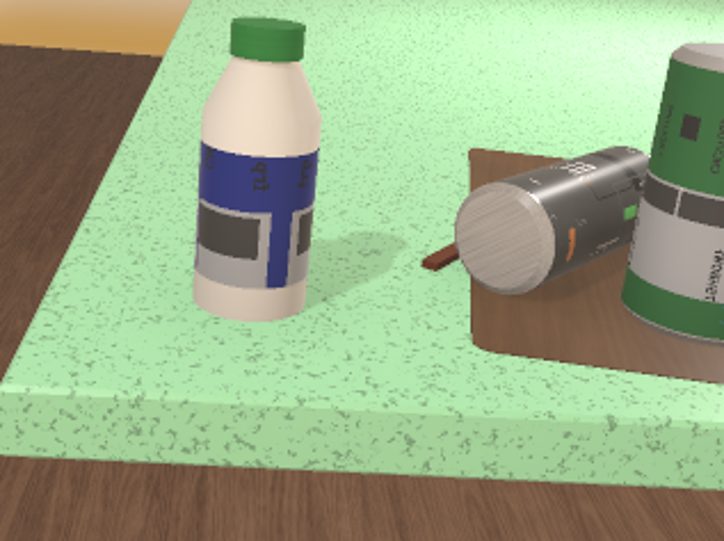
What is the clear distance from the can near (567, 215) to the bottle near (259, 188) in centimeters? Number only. 8
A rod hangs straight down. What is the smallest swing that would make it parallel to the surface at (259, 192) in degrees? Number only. 0
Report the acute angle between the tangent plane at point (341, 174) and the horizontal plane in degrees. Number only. 0
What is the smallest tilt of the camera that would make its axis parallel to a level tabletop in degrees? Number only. 21
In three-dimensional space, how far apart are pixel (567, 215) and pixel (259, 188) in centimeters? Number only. 15
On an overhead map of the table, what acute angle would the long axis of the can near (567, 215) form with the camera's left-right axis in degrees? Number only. 51
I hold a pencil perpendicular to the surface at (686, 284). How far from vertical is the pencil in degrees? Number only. 90
